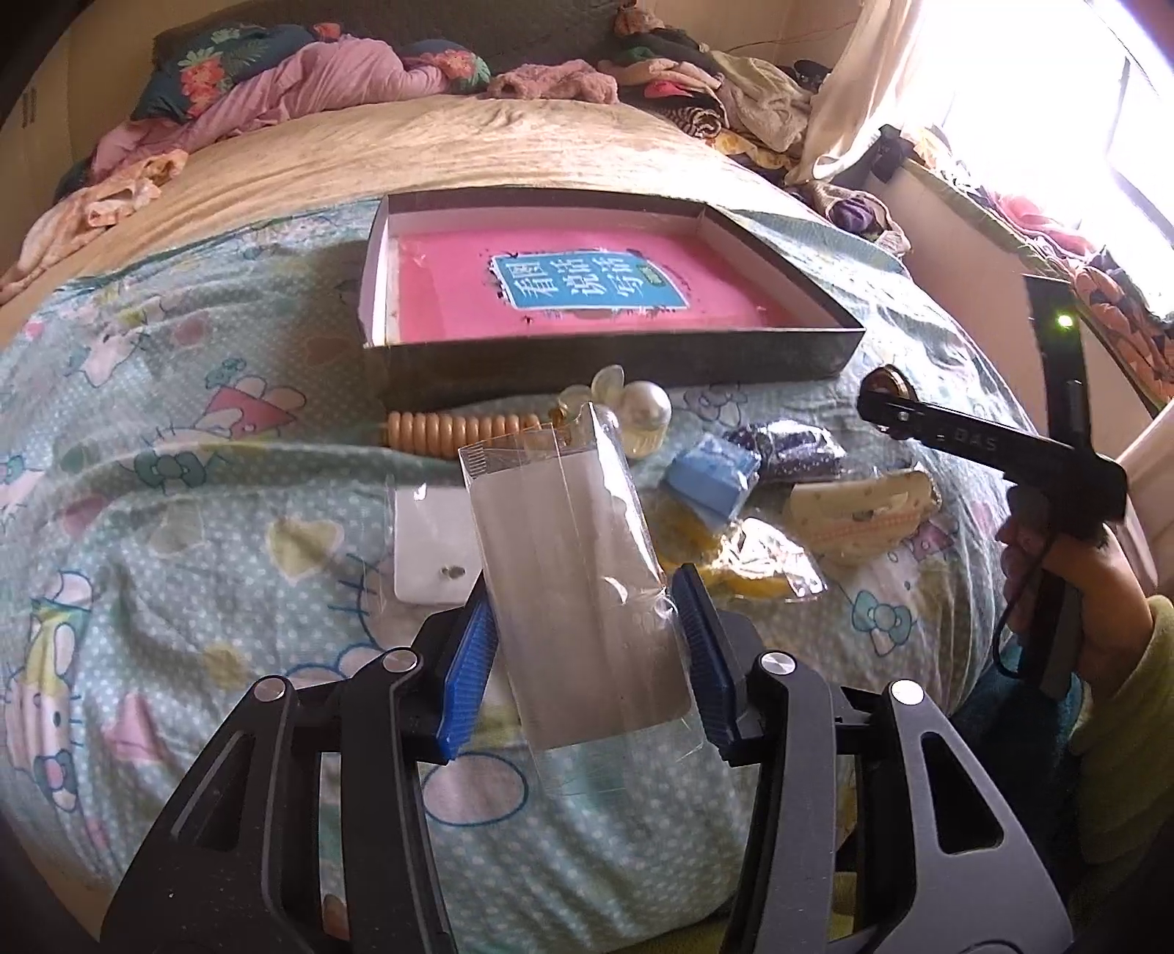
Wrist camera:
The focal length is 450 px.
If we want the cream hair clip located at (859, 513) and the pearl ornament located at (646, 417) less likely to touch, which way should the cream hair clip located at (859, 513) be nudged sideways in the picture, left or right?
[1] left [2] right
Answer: 2
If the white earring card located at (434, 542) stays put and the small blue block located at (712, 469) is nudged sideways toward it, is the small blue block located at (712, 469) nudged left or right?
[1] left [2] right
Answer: 1
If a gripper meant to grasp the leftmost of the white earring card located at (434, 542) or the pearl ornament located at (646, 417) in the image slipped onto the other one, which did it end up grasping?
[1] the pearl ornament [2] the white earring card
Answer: 1
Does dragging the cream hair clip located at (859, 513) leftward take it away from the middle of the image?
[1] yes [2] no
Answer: 2
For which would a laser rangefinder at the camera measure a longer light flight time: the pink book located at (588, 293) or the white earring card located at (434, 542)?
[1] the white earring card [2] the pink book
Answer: 2
